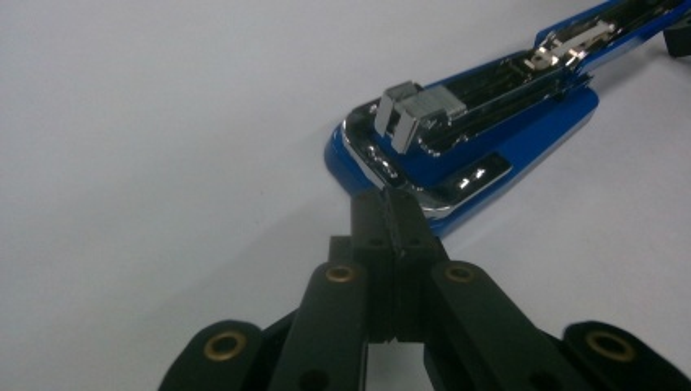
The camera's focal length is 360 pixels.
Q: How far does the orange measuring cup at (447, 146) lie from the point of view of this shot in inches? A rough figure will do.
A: I'd need a view that shows the orange measuring cup, and this one doesn't.
Q: Can the camera see the stapler right now?
A: yep
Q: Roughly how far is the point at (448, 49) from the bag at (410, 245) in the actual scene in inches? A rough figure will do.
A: I don't see any bag in this image.
Q: Give me the depth of the point at (655, 158). Report lengths in inches. A rough figure will do.
A: Somewhere near 7 inches.
